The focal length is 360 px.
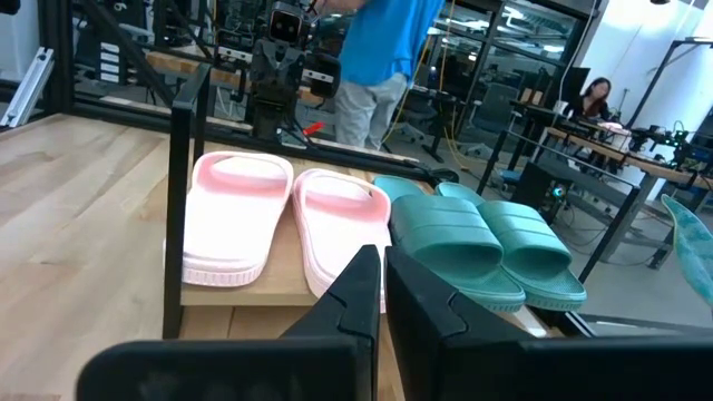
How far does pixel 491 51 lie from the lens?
444.3cm

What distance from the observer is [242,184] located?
391 mm

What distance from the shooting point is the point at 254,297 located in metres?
0.280

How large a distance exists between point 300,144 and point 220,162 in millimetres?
376

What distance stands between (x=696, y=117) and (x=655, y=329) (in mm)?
2269

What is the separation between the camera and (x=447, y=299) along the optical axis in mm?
72

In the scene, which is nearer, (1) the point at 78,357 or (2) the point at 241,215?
(1) the point at 78,357

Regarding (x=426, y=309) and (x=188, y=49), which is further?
(x=188, y=49)

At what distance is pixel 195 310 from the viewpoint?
0.307 meters

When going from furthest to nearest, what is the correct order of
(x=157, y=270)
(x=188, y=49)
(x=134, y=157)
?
(x=188, y=49) > (x=134, y=157) > (x=157, y=270)

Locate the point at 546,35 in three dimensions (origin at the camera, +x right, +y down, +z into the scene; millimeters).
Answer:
(2310, -1970, 4285)

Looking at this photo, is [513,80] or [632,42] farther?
[513,80]

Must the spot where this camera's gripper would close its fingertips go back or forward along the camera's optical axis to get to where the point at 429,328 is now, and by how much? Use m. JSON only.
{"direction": "back", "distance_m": 0.046}

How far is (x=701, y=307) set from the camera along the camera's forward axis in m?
2.646

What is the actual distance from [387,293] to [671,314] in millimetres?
3289

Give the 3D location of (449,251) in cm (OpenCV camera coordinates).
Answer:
(9.1, 4.8, 34.3)

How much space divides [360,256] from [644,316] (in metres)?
3.025

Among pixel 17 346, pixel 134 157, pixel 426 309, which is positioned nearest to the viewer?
pixel 426 309

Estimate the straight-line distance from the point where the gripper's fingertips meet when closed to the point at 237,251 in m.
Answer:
0.211

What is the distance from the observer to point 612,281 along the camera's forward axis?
106.50 inches

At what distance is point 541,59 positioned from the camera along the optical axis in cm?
435.9

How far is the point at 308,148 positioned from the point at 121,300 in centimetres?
49.8

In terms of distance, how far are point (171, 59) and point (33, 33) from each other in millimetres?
1011

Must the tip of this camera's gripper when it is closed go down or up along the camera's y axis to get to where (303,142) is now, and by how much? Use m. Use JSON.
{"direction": "up", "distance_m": 0.139}

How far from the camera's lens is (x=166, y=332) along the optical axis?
0.271 m

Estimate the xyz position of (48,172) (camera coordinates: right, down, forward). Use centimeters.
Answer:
(-38.2, -3.5, 45.0)

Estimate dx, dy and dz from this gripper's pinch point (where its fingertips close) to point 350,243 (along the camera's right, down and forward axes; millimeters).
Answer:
(-13, 24, 249)
